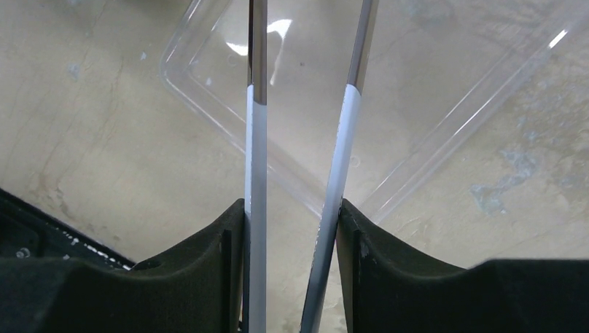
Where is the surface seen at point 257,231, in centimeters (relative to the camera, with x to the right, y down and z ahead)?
(-1.5, 2.6, 12.7)

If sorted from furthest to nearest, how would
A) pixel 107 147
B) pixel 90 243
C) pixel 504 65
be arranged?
pixel 90 243 → pixel 107 147 → pixel 504 65

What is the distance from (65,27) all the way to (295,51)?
0.24m

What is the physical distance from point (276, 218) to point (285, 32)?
173mm

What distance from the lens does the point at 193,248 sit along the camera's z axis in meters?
0.09

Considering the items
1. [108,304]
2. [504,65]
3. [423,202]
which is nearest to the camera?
[108,304]

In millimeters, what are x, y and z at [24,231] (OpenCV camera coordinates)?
(-326, 78, 375)

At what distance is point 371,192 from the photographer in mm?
288

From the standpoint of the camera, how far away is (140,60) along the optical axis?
1.003ft

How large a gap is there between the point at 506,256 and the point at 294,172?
205mm

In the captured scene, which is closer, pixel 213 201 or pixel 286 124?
pixel 286 124

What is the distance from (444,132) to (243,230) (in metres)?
0.21

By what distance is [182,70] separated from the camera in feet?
0.98

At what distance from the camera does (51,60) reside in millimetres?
326

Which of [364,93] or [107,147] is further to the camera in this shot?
[107,147]

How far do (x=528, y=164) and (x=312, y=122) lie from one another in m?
0.18

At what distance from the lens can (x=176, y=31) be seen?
292mm

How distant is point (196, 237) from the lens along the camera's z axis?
0.316ft

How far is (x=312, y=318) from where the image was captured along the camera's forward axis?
129 mm

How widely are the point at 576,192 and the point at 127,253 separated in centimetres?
44.9

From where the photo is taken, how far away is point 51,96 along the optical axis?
33.6 centimetres

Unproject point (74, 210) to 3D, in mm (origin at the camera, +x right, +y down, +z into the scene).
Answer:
(-259, 52, 367)
